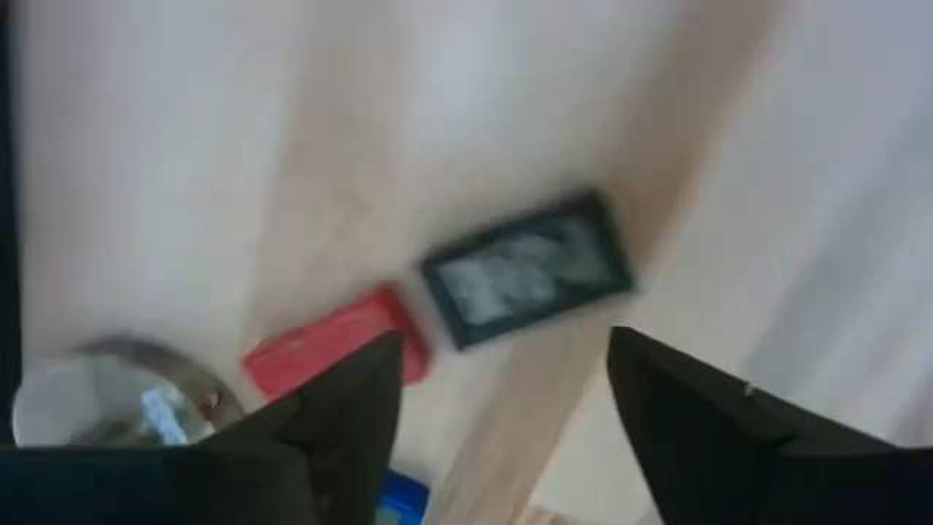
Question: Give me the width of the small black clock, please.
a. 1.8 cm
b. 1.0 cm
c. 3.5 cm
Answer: c.

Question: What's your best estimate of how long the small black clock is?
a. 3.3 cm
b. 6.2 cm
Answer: b.

